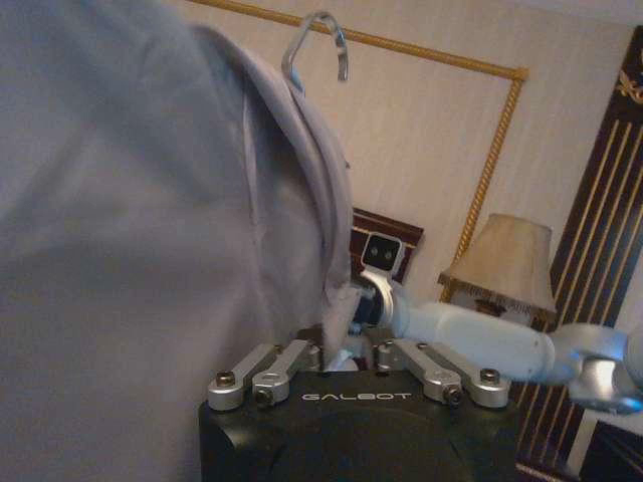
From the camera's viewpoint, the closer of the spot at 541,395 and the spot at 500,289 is the spot at 500,289.
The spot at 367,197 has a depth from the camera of 1.83 metres.
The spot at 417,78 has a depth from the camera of 1.81 metres.
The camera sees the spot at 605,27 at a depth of 1.68 metres.
